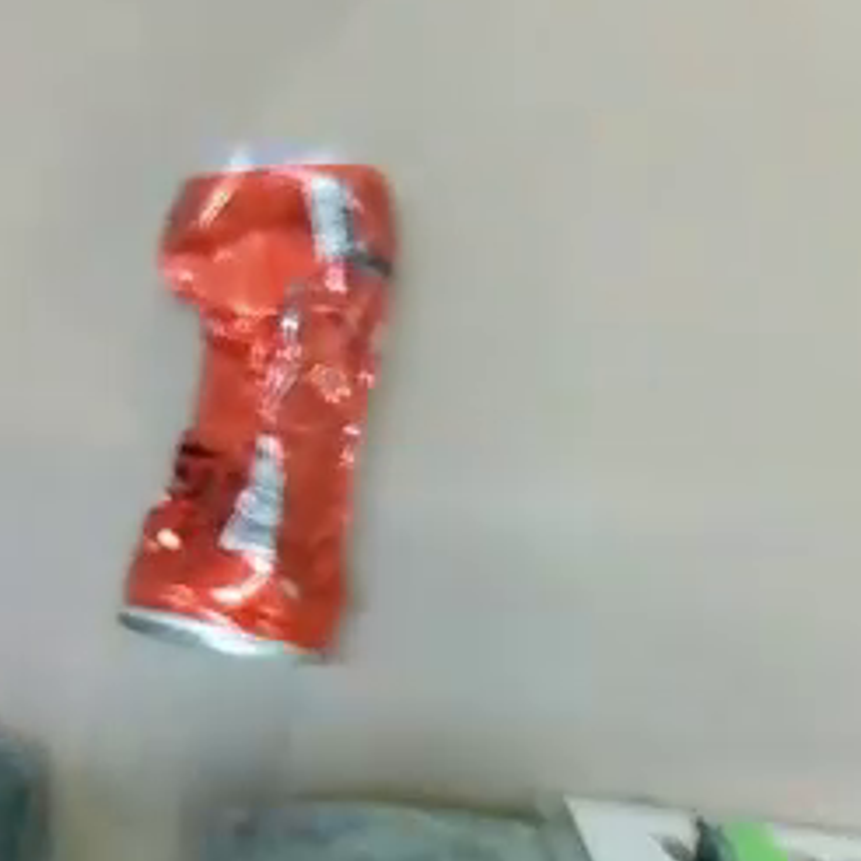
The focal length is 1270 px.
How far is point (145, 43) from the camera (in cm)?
34.6
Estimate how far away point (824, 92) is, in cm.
33.9
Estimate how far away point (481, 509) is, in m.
0.33
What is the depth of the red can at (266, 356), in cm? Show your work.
Physical span ≈ 11.5 cm
Edge pixels: (237, 653), (286, 166)
Span in pixels = √((286 − 237)² + (653 − 166)²) = 489 px
Distance from the camera = focal length × physical span ÷ span in pixels = 1270 × 11.5 ÷ 489 = 29.9 cm
